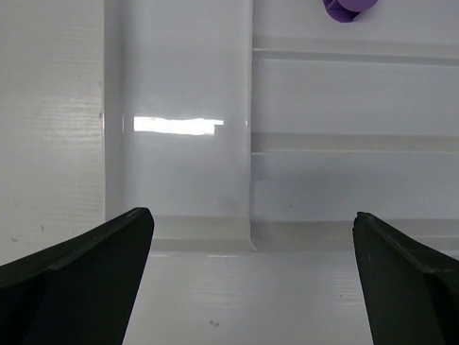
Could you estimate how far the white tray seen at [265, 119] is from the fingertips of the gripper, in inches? Close to 7.3 inches.
